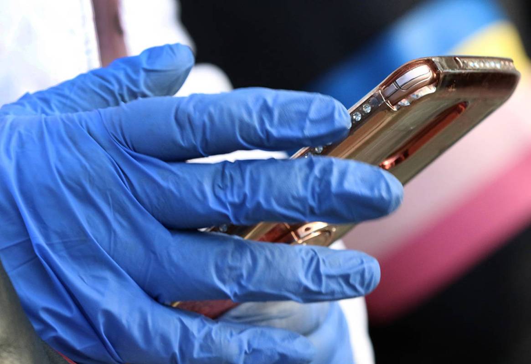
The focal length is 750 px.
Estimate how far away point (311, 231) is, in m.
0.265
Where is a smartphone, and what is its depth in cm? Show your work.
Pixel: (395, 135)
Edge pixels: (180, 308), (504, 58)
Size in the image = √((504 − 180)² + (308 − 58)²) = 409 px
True size ≈ 13.0 cm
Depth = focal length × true size ÷ size in the image = 750 × 13.0 ÷ 409 = 23.8 cm
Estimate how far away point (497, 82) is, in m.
0.238
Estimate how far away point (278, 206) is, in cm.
22.7
